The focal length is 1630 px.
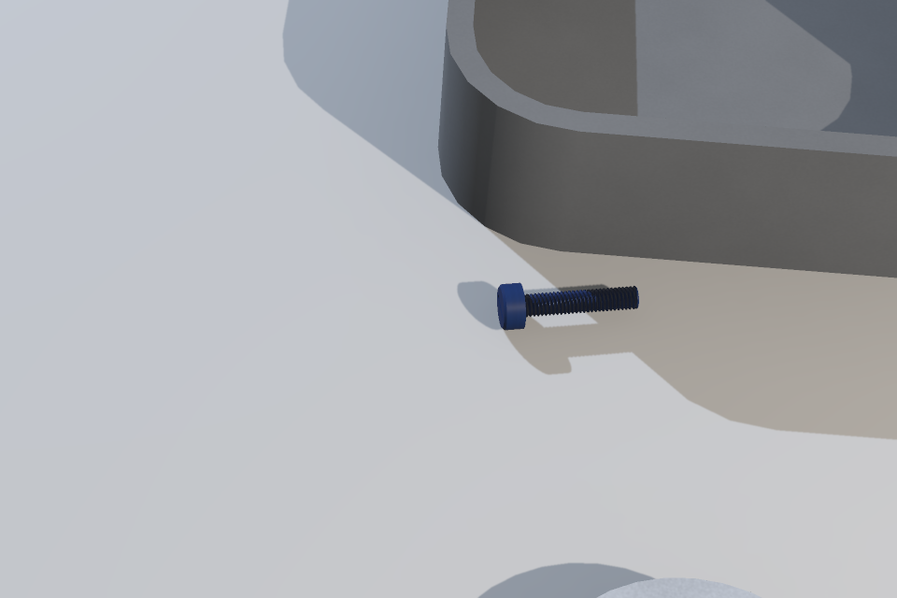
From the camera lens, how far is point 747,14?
0.479 m

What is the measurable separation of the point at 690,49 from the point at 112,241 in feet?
0.569

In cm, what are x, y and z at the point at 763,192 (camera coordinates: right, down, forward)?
(7.7, -2.6, 40.0)

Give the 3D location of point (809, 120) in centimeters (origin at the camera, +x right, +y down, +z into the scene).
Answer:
(10.0, -5.0, 45.3)

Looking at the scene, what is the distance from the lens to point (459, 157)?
16.47 inches

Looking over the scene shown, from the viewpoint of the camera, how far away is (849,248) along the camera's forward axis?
414mm

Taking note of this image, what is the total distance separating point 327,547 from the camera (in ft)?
1.191

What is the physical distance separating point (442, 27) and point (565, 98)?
0.151 ft

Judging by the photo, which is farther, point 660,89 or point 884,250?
point 660,89

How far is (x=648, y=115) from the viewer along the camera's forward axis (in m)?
0.450

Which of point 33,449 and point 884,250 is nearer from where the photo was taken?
point 33,449

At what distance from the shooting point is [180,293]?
406mm

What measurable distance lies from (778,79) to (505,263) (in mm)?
105

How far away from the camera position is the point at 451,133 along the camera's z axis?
1.373 ft

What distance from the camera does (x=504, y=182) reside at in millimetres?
409

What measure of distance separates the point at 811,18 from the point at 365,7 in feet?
0.429

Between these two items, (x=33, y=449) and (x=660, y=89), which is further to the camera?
(x=660, y=89)

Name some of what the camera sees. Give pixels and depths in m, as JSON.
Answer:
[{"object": "bolt", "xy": [559, 303], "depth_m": 0.401}]
